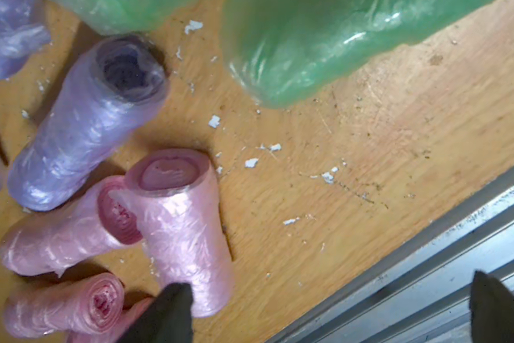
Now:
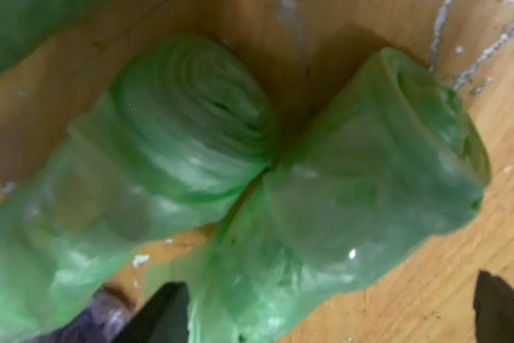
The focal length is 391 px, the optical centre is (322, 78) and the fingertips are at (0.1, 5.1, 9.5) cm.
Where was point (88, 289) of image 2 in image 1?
out of view
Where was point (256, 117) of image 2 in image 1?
out of view
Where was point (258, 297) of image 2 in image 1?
[334, 21]
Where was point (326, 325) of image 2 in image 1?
[329, 143]
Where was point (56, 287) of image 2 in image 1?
out of view
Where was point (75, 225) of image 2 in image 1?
out of view
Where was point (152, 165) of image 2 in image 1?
out of view
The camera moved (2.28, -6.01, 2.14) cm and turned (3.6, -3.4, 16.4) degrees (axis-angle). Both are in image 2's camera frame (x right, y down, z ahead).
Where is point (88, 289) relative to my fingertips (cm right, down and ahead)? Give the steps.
Same point in image 1: out of view, so can't triangulate
Depth ≈ 10.6 cm
Right of the camera ≈ -6.4 cm
Down from the camera ≈ 5.3 cm
Offset = (right, down, depth) - fingertips = (-6.4, 5.3, 10.6) - (0.1, 5.1, 9.5) = (-6.5, 0.2, 1.1) cm
Would the fingertips close on that exact spot? no
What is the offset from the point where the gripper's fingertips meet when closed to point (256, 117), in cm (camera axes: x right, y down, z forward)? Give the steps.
Same point in image 1: out of view, so can't triangulate
Depth ≈ 9.0 cm
Right of the camera = (x - centre x) · depth / focal length = (256 - 322) · 9.0 / 391 = -1.5 cm
Down from the camera = (y - centre y) · depth / focal length = (117 - 78) · 9.0 / 391 = 0.9 cm
Offset = (right, down, depth) - fingertips = (-1.5, 0.9, 9.0) - (0.1, 5.1, 9.5) = (-1.6, -4.2, -0.5) cm
Would the fingertips close on that exact spot? no
